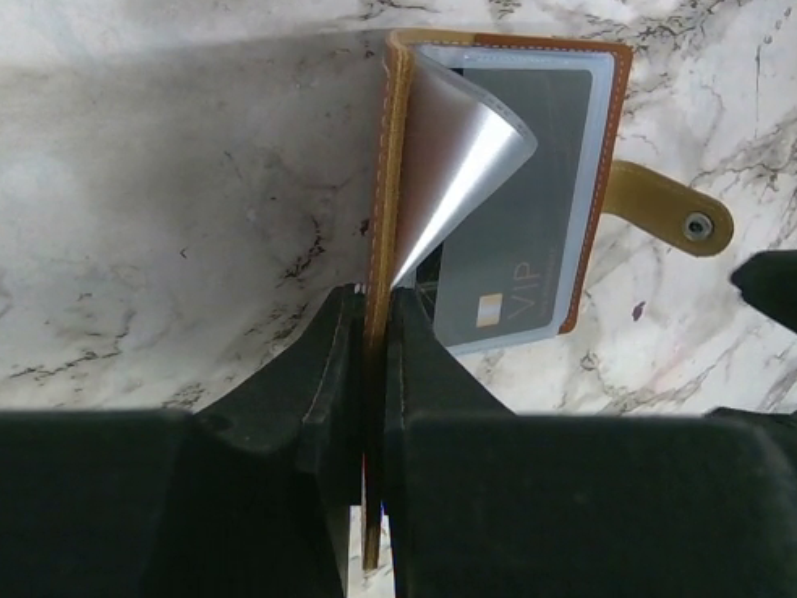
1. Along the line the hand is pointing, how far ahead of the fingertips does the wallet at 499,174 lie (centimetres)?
1.4 centimetres or so.
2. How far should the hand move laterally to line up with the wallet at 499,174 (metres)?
My estimate is 0.027 metres to the right.
